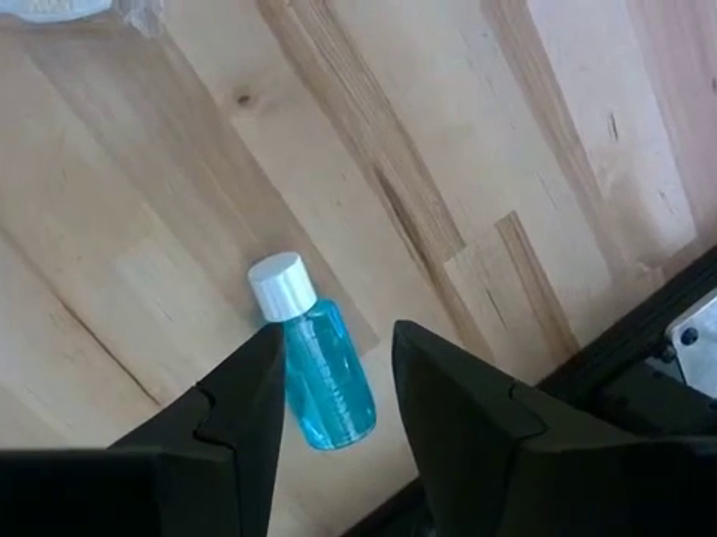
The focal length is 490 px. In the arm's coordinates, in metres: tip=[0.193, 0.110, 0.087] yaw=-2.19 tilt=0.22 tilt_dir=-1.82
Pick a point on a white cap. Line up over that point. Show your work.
White cap: at (283, 288)
Where the gripper would land: (280, 248)
Offset right in the picture ~ -0.001 m
Offset up in the picture ~ -0.013 m
Picture right, in the arm's axes = (cos(yaw), sin(yaw)) = (cos(-2.19), sin(-2.19)) = (-0.580, -0.814)
Picture up, in the arm's axes = (-sin(yaw), cos(yaw)) = (0.814, -0.580)
Move = offset right * picture right + offset up * picture up = -0.001 * (-0.580, -0.814) + (-0.013) * (0.814, -0.580) = (-0.010, 0.008) m
Goal = tip + move = (0.193, 0.110) + (-0.010, 0.008) = (0.183, 0.118) m
Distance to move = sqrt((-0.010)**2 + 0.008**2) = 0.013 m
Lined up before moving (within 0.02 m)? 0.013 < 0.02, so yes
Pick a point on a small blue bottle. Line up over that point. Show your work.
Small blue bottle: at (329, 400)
Where the gripper would land: (280, 248)
Offset right in the picture ~ 0.018 m
Offset up in the picture ~ -0.065 m
Picture right, in the arm's axes = (cos(yaw), sin(yaw)) = (cos(-2.19), sin(-2.19)) = (-0.580, -0.814)
Picture up, in the arm's axes = (-sin(yaw), cos(yaw)) = (0.814, -0.580)
Move = offset right * picture right + offset up * picture up = 0.018 * (-0.580, -0.814) + (-0.065) * (0.814, -0.580) = (-0.063, 0.023) m
Goal = tip + move = (0.193, 0.110) + (-0.063, 0.023) = (0.130, 0.133) m
Distance to move = sqrt((-0.063)**2 + 0.023**2) = 0.067 m
Lined up before moving (within 0.02 m)? 0.067 >= 0.02, so no
